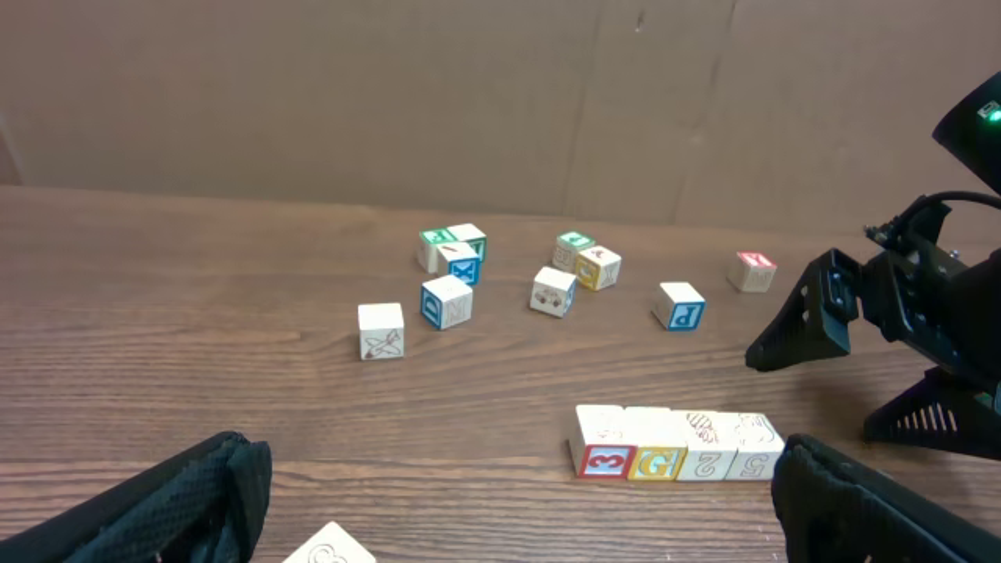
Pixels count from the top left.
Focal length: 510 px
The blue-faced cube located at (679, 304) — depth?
It's 43.2 cm away.
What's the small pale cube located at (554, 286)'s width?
That'd be about 3.5 cm.
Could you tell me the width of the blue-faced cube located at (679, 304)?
Best guess: 4.2 cm.
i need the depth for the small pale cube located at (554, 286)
43.3 cm from the camera.
